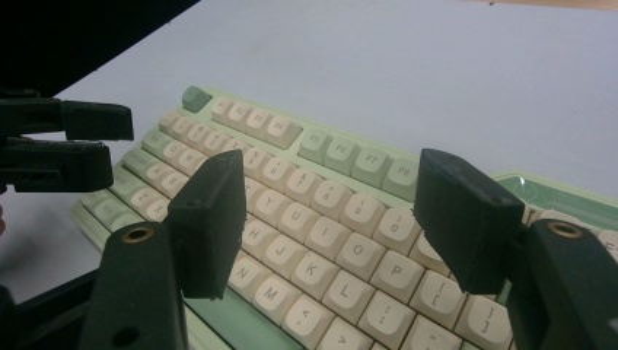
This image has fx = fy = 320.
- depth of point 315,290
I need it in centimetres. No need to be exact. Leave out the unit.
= 14
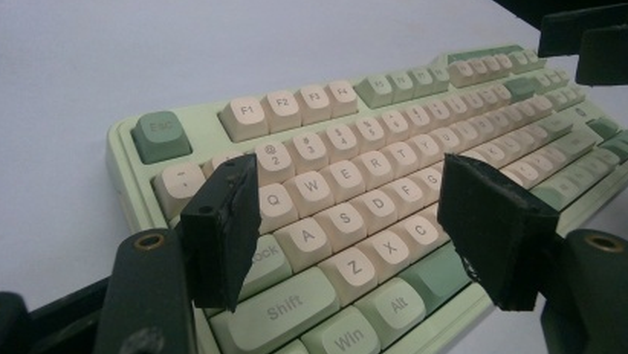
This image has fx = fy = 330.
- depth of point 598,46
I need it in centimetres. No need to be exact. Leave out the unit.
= 13
